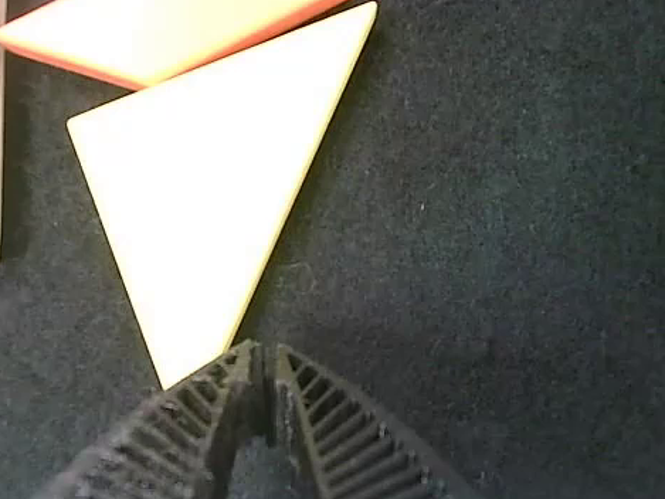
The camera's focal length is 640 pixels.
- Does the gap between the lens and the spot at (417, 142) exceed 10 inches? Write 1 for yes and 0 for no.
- 0
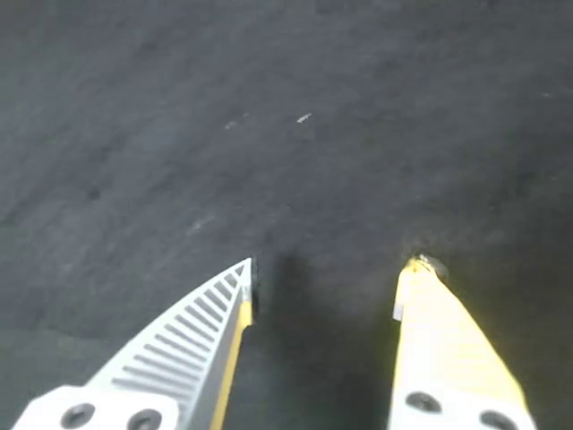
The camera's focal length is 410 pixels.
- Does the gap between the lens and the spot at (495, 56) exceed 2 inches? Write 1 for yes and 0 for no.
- 1
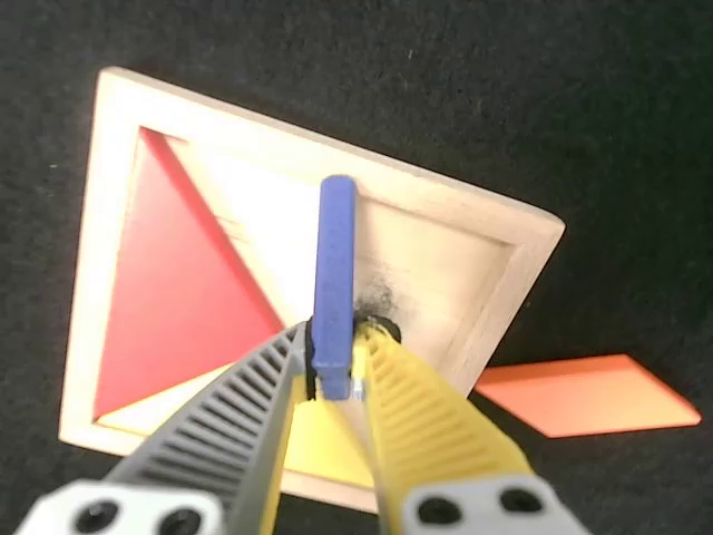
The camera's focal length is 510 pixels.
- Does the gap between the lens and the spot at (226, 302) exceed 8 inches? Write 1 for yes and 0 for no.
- 0
